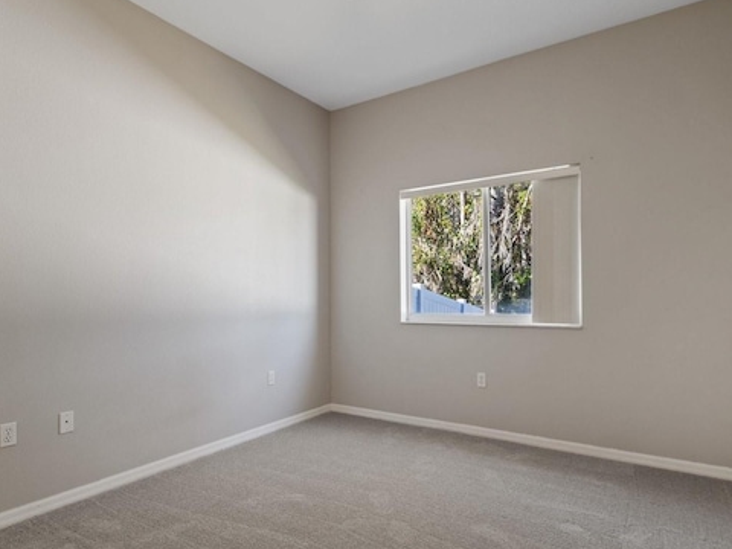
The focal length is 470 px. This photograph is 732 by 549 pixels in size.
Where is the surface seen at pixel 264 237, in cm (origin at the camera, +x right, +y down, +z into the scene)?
(-81, -29, 370)

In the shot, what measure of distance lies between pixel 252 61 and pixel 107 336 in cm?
224

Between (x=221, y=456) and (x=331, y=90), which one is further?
(x=331, y=90)

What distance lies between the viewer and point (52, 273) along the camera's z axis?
2385 millimetres

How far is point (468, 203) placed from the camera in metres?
3.81

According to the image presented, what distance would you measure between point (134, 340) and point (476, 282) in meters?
2.50

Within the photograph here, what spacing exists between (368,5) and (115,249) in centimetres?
209

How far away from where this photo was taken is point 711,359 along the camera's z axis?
279 cm

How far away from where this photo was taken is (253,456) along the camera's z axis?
10.1 feet

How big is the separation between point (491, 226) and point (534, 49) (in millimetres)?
1278

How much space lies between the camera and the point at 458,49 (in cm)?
339

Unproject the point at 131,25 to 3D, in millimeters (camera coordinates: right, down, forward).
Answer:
(-1403, -1489, 2825)

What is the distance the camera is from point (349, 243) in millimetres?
4301

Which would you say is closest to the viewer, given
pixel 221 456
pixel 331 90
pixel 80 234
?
pixel 80 234

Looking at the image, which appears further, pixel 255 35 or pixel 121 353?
pixel 255 35

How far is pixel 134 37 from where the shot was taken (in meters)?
2.84

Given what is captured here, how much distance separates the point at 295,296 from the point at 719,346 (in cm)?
296

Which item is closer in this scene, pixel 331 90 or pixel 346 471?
pixel 346 471

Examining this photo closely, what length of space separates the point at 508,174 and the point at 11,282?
3.15 metres

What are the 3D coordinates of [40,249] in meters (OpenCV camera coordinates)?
(-1.65, -0.13, 2.34)

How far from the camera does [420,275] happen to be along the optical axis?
4.06 meters

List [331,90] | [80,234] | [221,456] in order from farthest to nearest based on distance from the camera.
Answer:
[331,90], [221,456], [80,234]

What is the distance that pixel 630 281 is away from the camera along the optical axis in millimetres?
3030
